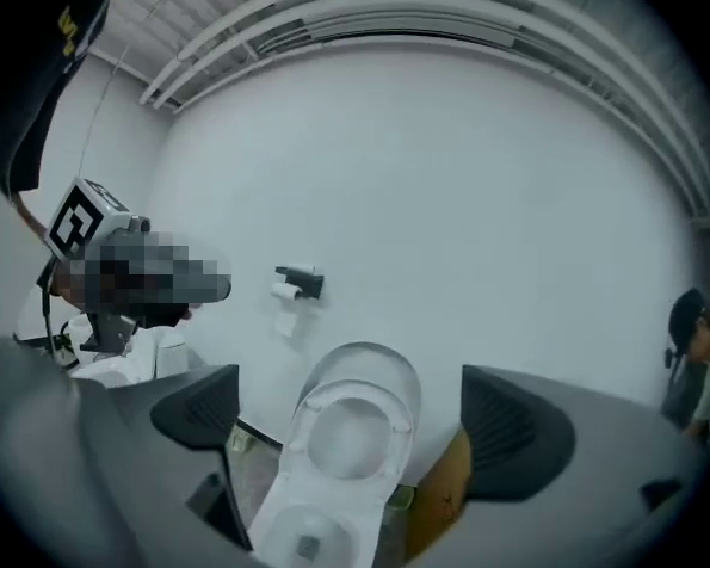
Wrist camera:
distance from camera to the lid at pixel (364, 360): 0.494 m
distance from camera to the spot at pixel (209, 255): 0.828 m
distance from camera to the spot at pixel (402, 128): 0.583 m
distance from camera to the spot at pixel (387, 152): 0.604 m
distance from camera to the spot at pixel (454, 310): 0.587 m
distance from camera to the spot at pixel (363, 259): 0.649 m
